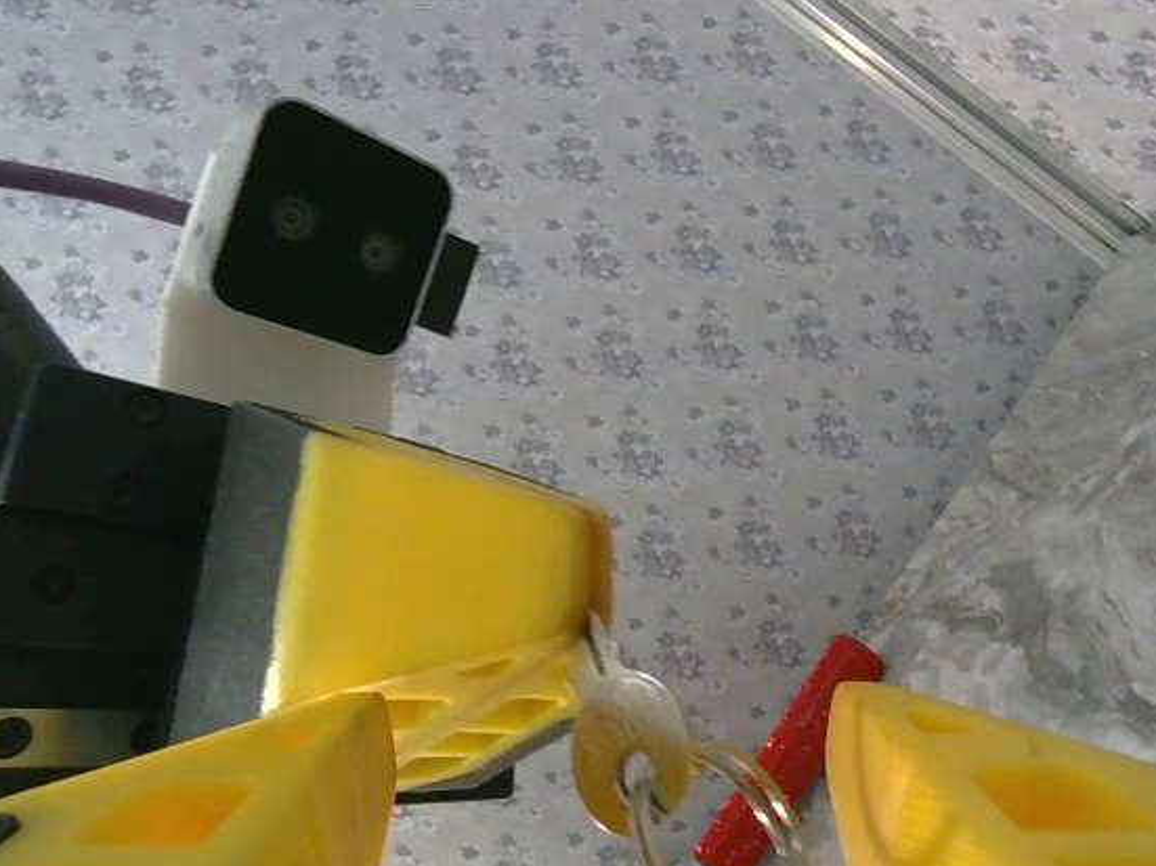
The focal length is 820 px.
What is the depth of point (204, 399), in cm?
14.5
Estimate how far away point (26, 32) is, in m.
0.682
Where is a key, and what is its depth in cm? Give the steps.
Pixel: (630, 726)
Edges: (573, 724), (687, 724)
Apparent span = 687 - 573 = 114 px
Actual span ≈ 1.3 cm
Distance = focal length · actual span / apparent span = 820 · 1.3 / 114 = 9.4 cm
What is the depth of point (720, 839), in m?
0.545
